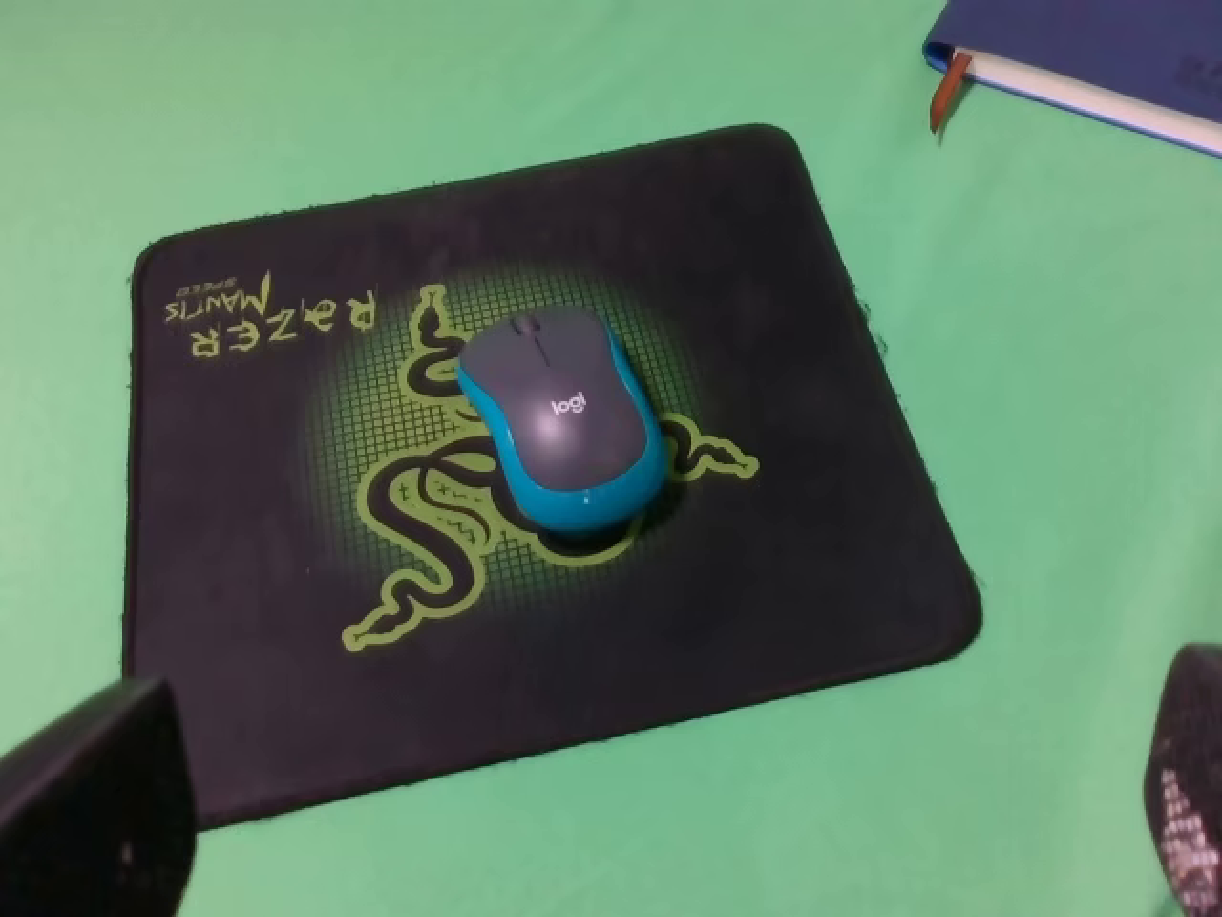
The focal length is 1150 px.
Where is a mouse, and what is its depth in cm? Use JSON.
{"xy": [558, 396], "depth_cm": 36.7}
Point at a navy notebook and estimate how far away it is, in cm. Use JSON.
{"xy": [1135, 65], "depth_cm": 45.5}
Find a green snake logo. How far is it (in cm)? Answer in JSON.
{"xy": [434, 497], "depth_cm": 39.2}
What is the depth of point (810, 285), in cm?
43.0
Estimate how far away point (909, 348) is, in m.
0.41
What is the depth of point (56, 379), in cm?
43.2
